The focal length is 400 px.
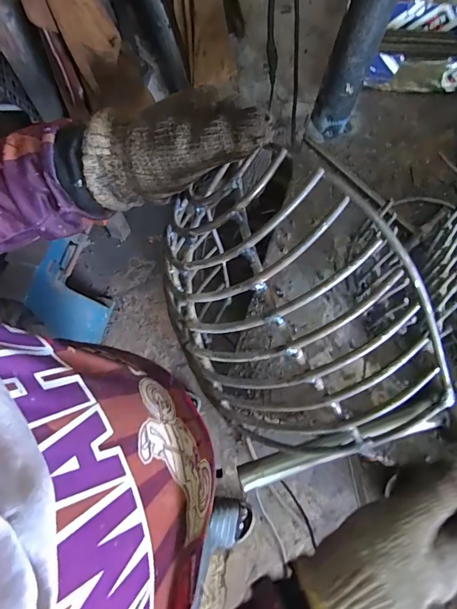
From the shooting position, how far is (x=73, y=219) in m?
0.32

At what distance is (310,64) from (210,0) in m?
0.35

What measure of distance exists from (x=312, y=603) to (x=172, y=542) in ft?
0.33

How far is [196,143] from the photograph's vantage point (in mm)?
234

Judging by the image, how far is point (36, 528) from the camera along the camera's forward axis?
186 millimetres

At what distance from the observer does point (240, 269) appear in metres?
0.34

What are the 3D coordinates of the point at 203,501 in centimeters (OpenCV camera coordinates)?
(-1.9, 16.2, 36.5)

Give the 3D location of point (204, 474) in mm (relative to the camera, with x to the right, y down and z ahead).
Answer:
(-19, 144, 373)

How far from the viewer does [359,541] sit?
0.926 ft

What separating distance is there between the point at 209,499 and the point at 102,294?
1.16m

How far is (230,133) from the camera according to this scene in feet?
0.74

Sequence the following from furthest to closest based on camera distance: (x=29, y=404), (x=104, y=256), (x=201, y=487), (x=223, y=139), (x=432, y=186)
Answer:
(x=104, y=256)
(x=432, y=186)
(x=201, y=487)
(x=29, y=404)
(x=223, y=139)

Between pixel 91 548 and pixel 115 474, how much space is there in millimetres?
44

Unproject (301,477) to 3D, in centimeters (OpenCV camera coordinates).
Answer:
(21.5, 48.3, 120.0)

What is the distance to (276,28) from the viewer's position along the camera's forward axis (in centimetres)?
95.7

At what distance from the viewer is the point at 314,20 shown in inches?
36.16

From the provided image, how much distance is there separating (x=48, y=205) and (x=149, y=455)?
0.20 metres

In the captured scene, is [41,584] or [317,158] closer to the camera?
[41,584]

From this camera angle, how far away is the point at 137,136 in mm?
250

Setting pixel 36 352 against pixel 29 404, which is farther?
pixel 36 352

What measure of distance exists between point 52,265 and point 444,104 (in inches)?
38.05

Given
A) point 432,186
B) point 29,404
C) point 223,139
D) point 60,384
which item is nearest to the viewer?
point 223,139

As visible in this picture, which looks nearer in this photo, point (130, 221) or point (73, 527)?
point (73, 527)
